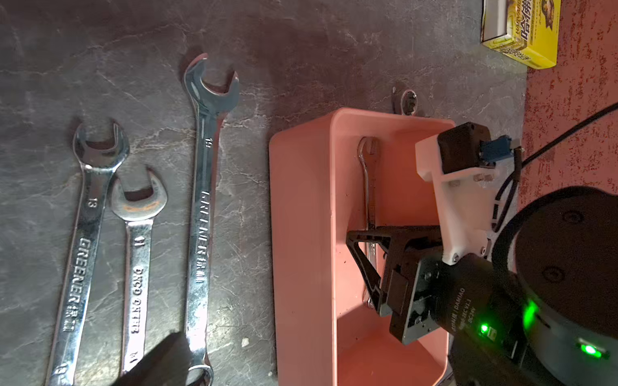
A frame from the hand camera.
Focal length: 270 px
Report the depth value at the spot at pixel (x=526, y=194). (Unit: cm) Around 63.4 centimeters.
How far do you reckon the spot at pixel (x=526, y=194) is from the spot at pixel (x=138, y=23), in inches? Around 30.9 inches.
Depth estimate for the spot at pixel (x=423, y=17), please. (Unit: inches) Around 13.2 inches.
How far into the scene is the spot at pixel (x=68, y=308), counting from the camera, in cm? Around 16.2 centimeters.
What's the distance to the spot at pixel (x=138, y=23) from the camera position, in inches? Around 6.7 inches.
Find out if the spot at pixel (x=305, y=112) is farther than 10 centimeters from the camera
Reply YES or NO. YES.
